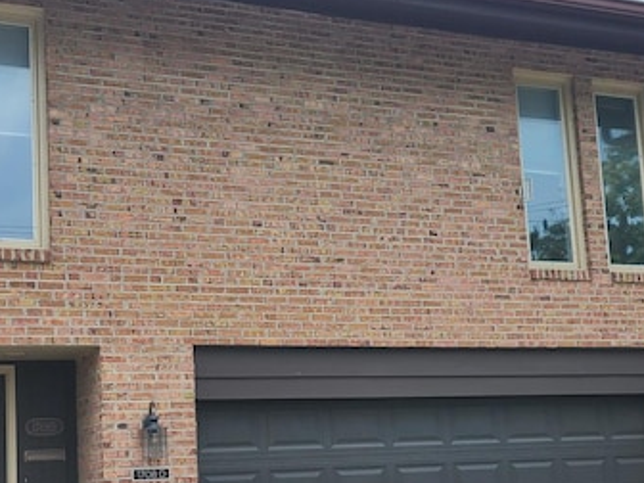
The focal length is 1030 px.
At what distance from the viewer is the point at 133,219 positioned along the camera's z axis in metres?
7.98

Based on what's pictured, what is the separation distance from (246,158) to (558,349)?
3.39 meters

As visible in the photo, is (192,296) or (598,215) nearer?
(192,296)

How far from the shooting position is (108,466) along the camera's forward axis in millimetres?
7493

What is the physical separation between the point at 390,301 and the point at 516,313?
1.27 metres

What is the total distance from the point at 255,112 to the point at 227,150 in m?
0.44

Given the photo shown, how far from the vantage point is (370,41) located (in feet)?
30.5

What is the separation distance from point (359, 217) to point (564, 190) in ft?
7.52

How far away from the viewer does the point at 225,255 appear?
8.27 metres

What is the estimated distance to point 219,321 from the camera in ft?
26.7

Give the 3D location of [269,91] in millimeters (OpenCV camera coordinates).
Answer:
(-448, -1262, 8749)

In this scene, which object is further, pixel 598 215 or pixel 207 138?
pixel 598 215

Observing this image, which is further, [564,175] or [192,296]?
[564,175]

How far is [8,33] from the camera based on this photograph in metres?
7.98

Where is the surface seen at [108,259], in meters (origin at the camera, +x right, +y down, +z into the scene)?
(-1.64, 0.14, 7.81)

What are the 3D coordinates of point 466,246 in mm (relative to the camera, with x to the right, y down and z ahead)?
(1261, 47, 9289)

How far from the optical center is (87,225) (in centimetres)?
778

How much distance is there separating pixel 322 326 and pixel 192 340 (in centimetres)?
115

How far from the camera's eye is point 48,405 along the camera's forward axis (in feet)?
26.7

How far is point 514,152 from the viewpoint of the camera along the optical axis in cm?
975

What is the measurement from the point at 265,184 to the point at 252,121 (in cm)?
54
